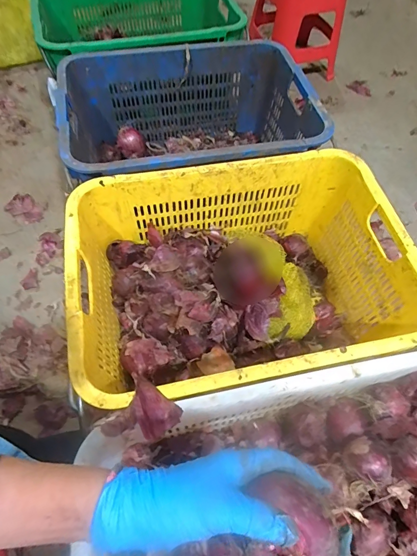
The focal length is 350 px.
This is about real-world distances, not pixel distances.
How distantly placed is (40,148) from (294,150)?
846 mm

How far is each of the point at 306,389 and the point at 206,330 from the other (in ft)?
0.886

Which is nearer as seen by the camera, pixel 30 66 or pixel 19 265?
pixel 19 265

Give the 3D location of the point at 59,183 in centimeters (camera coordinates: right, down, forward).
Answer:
(-44.6, -28.4, 103.6)

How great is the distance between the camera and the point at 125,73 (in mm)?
952

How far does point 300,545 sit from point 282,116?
3.319ft

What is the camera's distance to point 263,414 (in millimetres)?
610

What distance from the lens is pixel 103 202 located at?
70.1 cm

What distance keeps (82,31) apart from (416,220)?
1425mm

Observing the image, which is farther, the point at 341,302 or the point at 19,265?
the point at 19,265

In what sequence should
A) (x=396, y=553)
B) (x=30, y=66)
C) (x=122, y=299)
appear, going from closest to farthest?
(x=396, y=553)
(x=122, y=299)
(x=30, y=66)

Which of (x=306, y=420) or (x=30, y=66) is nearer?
(x=306, y=420)

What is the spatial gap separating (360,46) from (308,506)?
186.5 cm

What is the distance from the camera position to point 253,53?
0.983 m

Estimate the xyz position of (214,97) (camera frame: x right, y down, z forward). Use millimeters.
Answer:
(18, -559, 1068)

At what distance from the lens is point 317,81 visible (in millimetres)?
1380

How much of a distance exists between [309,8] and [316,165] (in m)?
0.811

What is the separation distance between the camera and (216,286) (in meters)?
0.758

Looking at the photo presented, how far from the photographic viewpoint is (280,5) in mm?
1196

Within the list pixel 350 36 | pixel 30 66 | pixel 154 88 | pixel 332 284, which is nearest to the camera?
pixel 332 284

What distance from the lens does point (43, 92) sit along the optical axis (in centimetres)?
126.8

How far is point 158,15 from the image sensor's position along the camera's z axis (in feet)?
4.275

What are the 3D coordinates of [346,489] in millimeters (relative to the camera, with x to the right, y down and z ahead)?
(208, 319, 520)
